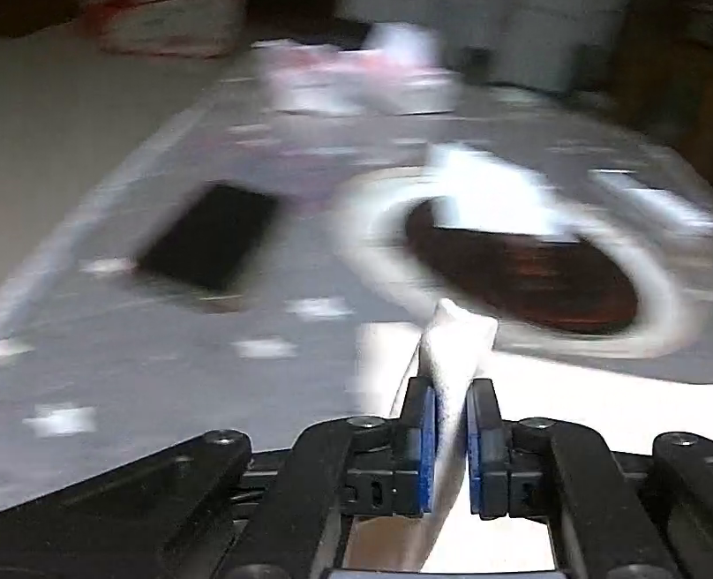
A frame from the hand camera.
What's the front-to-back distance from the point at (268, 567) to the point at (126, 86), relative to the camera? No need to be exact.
2.65 meters
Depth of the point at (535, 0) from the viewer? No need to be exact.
4.08 meters
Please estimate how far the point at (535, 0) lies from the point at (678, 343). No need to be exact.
4.25 meters
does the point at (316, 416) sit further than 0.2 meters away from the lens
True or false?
true
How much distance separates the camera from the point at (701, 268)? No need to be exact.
0.60 meters
